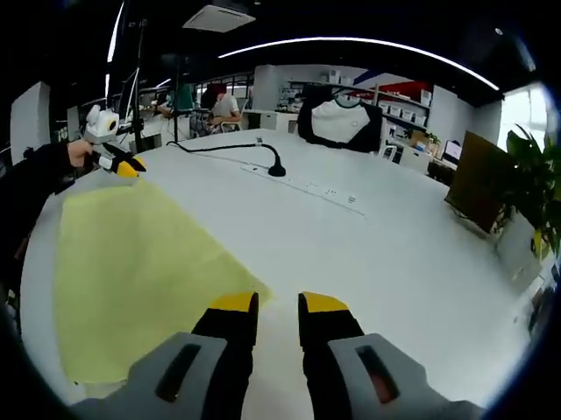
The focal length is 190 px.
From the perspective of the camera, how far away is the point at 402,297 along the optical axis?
149mm

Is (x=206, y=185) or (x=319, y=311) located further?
(x=206, y=185)

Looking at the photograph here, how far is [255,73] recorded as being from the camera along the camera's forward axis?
523.7 cm

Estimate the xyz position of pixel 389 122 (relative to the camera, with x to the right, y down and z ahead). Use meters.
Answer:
(2.703, -2.124, 3.547)

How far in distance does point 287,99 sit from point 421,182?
6.01 meters

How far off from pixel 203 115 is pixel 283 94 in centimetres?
447.6

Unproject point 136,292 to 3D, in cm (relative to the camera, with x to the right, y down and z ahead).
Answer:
(-13.6, 8.0, 12.3)

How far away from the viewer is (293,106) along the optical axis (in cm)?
426.1

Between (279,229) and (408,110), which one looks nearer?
(279,229)

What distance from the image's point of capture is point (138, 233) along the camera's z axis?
0.623 feet

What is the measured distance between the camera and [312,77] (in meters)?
4.52

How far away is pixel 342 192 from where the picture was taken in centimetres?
35.9

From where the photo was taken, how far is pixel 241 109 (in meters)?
2.15

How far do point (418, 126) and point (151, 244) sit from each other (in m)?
5.00

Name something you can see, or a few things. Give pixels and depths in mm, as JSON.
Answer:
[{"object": "chair", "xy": [342, 122], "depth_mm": 857}]

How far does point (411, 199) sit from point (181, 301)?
499 mm

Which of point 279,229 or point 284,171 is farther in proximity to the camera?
point 284,171

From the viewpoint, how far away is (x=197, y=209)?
0.851 feet
